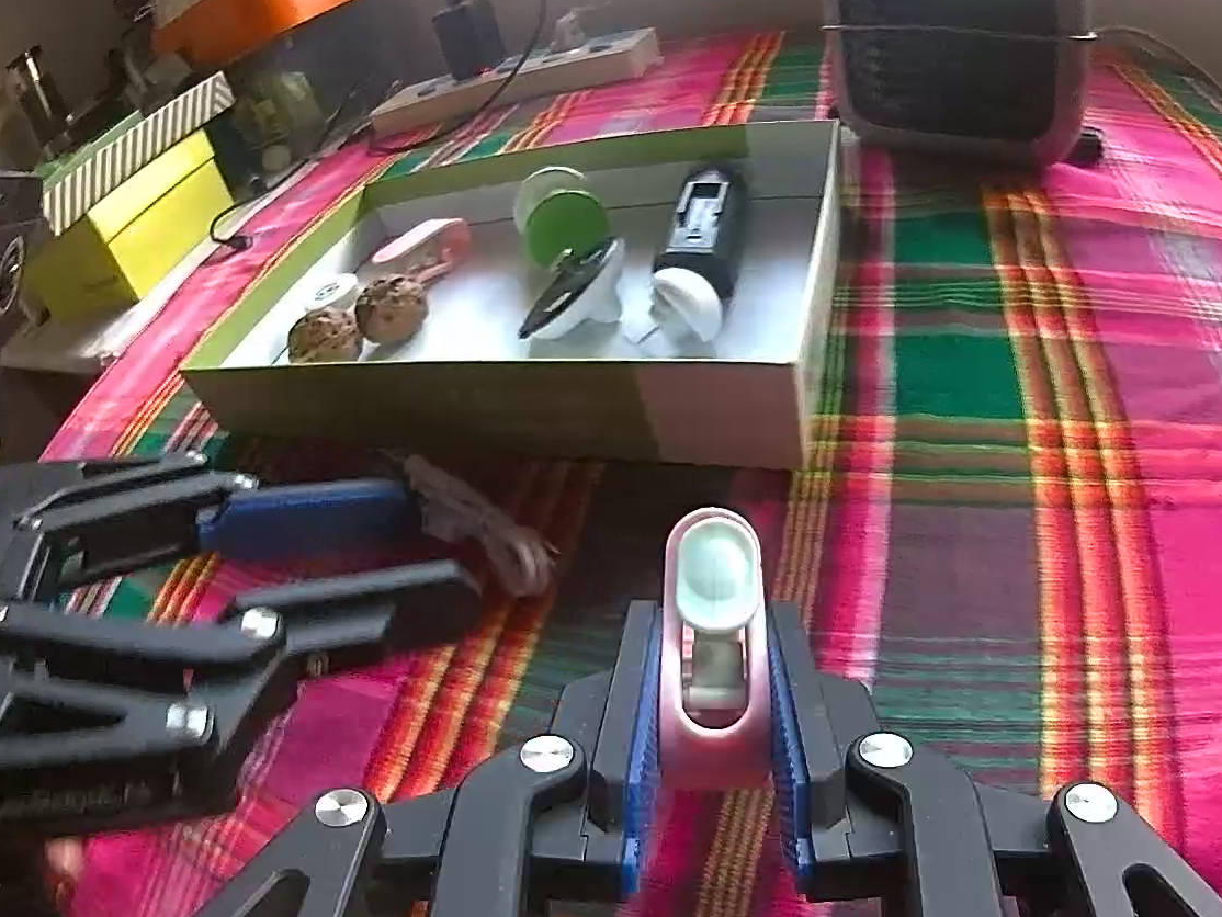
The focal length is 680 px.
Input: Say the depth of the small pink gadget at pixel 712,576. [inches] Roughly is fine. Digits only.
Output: 5
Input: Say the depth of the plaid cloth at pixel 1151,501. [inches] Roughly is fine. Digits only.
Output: 6
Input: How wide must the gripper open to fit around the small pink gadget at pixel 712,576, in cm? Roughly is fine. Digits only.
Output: 2
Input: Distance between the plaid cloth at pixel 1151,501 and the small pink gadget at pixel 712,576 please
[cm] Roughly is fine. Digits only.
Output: 11
